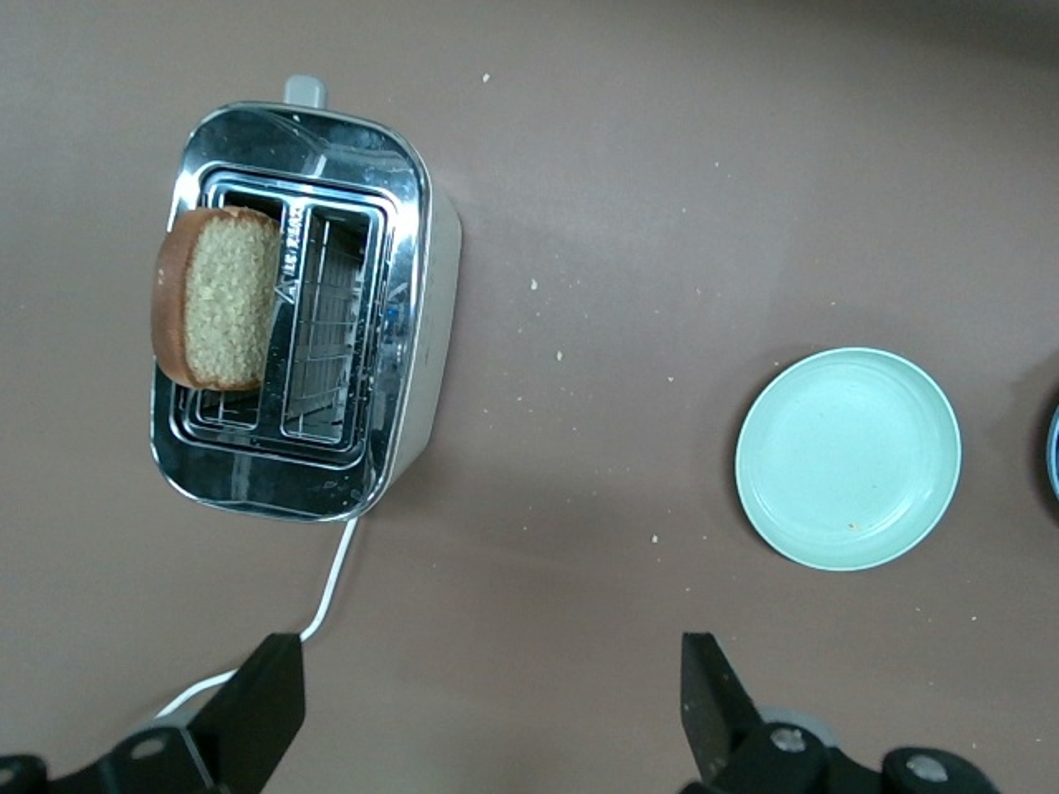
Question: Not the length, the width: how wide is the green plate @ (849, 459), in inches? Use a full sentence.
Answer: The real-world width of the green plate @ (849, 459) is close to 7.8 inches.

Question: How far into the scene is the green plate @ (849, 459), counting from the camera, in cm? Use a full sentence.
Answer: From the lens, the green plate @ (849, 459) is about 57.2 centimeters away.

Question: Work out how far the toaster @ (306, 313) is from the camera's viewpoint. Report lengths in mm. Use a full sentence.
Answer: The z-distance from the camera to the toaster @ (306, 313) is 395 millimeters.

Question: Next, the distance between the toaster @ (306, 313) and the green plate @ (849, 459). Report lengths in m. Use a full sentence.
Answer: The segment joining the toaster @ (306, 313) and the green plate @ (849, 459) has a length of 0.471 meters.

